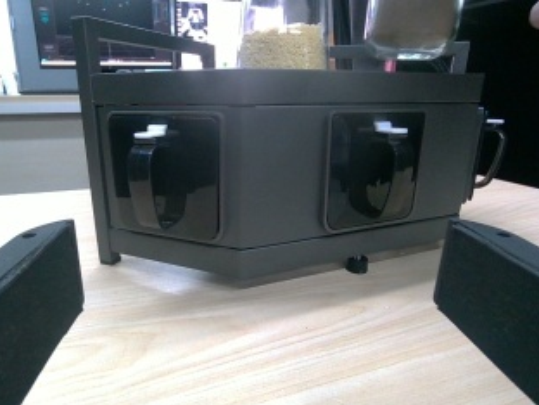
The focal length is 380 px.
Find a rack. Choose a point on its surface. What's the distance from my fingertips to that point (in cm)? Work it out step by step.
Where the fingertips would meet: at (252, 233), depth ≈ 11.4 cm
Rack: at (270, 173), depth ≈ 27.2 cm
Ahead = object depth - fingertip depth = 27.2 - 11.4 = 15.8 cm
Right of the fingertips ≈ 2.6 cm
Down from the fingertips ≈ -3.2 cm
Straight-line distance = sqrt(ahead^2 + right^2 + down^2) = sqrt(15.8^2 + 2.6^2 + (-3.2)^2) = 16.3 cm
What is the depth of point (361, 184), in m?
0.294
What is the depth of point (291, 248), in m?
0.298
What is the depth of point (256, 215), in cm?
27.7
